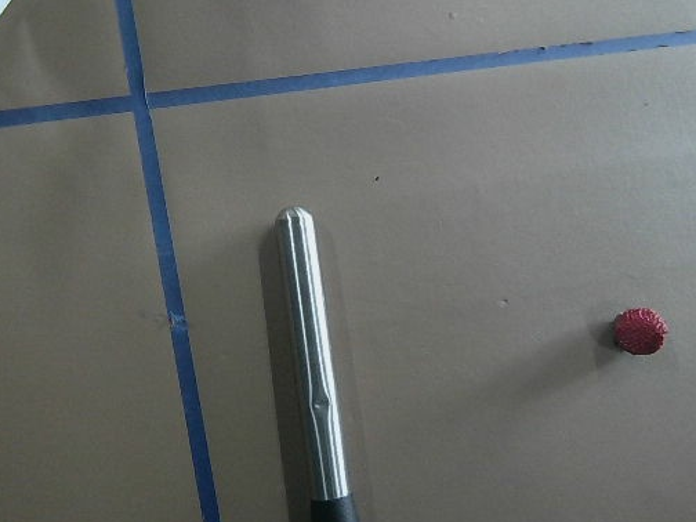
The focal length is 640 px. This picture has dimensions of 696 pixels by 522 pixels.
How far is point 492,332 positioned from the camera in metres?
0.414

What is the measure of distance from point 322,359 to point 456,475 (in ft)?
0.378

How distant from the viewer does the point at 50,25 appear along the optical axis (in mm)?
384

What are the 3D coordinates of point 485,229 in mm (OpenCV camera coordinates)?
(89, -20, 419)

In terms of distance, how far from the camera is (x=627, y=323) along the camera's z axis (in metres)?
0.410

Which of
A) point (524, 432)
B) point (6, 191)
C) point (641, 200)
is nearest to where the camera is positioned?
point (6, 191)

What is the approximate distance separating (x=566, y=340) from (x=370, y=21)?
9.59 inches

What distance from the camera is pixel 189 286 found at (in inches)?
15.14

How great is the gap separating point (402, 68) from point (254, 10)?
100mm

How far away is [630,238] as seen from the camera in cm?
43.6

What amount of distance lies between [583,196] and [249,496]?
289 mm

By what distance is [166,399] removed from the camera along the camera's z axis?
376mm

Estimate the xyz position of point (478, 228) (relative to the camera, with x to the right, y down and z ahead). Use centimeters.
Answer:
(8.5, -2.1, 41.8)

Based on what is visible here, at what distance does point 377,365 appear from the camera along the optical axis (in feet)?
1.311

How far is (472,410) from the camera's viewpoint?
0.407m

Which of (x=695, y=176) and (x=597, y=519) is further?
(x=695, y=176)

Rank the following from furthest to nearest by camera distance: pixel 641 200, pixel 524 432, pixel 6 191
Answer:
pixel 641 200 → pixel 524 432 → pixel 6 191

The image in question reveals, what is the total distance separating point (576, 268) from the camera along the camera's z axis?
427mm

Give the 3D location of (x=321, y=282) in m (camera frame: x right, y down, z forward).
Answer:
(-0.016, 0.013, 0.392)

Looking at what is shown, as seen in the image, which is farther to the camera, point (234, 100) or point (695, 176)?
point (695, 176)

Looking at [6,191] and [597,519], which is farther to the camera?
[597,519]

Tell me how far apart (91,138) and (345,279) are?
174 millimetres

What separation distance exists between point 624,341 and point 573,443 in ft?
0.243
